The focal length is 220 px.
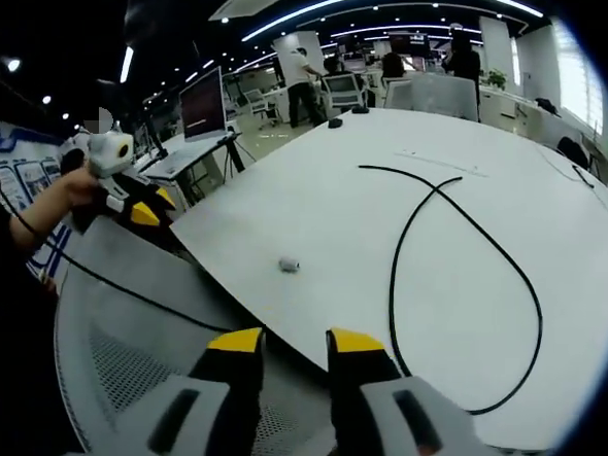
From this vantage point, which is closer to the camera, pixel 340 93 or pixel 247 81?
pixel 340 93

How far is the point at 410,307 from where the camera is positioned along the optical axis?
0.256m

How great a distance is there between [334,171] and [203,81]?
1.874ft

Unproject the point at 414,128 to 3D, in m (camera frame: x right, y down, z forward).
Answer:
(0.446, -0.406, 0.730)

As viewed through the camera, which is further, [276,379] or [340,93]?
[340,93]

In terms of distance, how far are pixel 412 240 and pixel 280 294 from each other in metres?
0.238

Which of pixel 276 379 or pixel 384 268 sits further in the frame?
pixel 384 268

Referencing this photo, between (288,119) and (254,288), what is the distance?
471.2cm

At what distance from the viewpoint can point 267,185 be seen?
610 mm

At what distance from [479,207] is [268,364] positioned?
487mm

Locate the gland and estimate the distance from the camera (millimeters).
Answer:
(289, 265), 359 millimeters

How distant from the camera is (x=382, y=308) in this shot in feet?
0.880

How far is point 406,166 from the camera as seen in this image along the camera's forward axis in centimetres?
52.1

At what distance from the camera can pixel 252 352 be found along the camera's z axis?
2.97 inches

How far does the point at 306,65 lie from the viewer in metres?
3.069

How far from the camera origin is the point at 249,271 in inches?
14.92

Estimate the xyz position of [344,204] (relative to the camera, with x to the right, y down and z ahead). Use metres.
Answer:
(0.087, -0.051, 0.457)

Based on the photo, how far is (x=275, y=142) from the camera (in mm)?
3507
